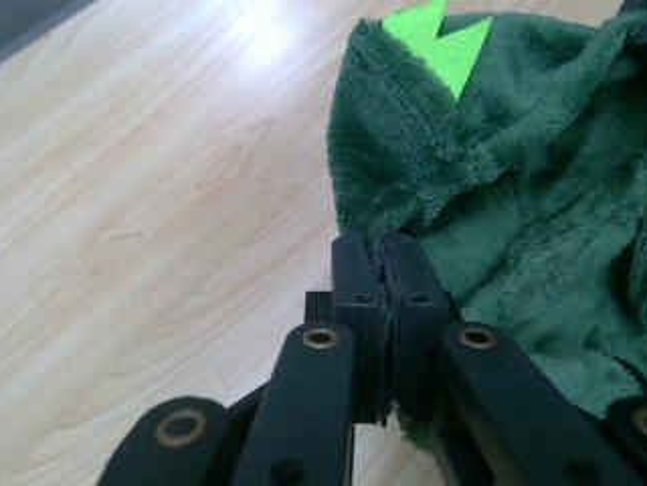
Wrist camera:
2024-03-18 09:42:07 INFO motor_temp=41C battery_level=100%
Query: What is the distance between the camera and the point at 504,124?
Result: about 0.109 metres
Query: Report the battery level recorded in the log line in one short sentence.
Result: The battery level is 100%.
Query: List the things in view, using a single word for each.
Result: Gripper, fabric, table
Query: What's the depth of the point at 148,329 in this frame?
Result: about 0.212 metres
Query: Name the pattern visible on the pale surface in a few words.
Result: Light wood grain
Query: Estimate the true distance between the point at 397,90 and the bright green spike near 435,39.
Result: about 0.021 metres
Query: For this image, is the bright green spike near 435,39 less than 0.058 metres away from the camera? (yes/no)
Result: no
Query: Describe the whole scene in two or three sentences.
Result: A black robotic gripper with its jaws closed reaches in from the bottom of the view. In front of it, a crumpled dark green plush fabric item with bright green zigzag trim lies on a light wood-grain surface. A dark grey area shows in the top left corner.
